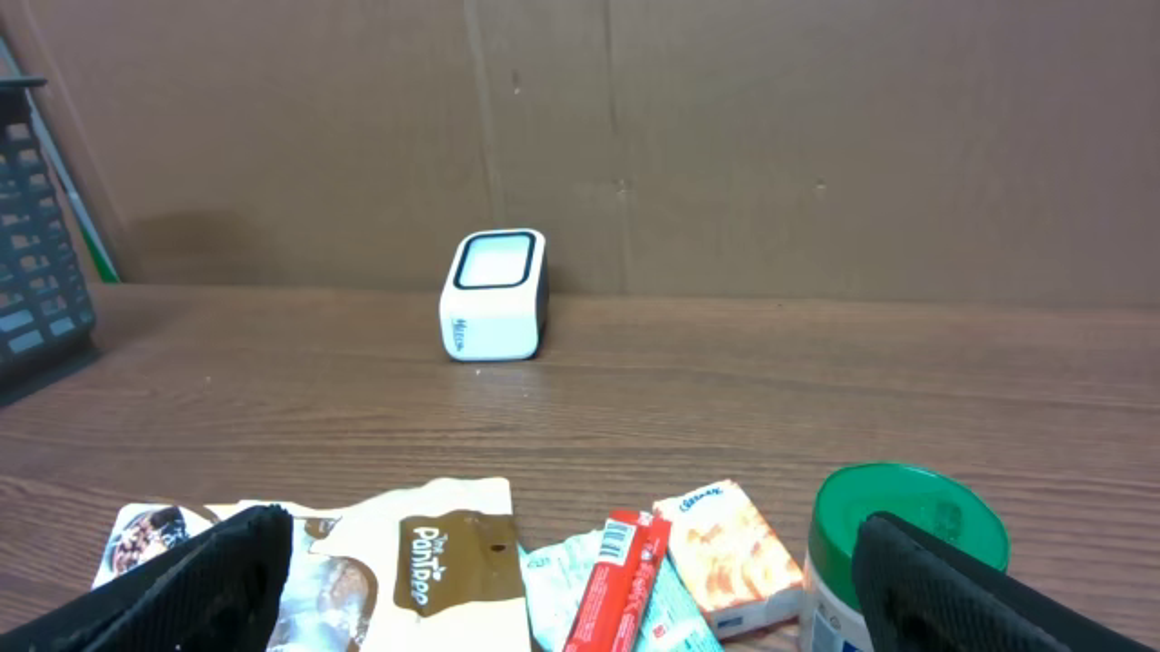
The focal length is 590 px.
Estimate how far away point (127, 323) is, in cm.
73.4
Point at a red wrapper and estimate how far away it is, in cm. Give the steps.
Location: (635, 544)
Edges: (591, 577), (648, 596)
Apparent size = sqrt((648 - 591)**2 + (596 - 577)**2) = 60 px
Actual size ~ 2.7 cm
Depth = focal length * actual size / apparent size = 590 * 2.7 / 60 = 26.6 cm
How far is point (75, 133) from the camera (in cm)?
82.6
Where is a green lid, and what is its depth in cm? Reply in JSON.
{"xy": [903, 489], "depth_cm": 23.1}
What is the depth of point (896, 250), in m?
0.553
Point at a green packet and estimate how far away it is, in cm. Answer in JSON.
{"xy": [553, 567], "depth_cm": 29.5}
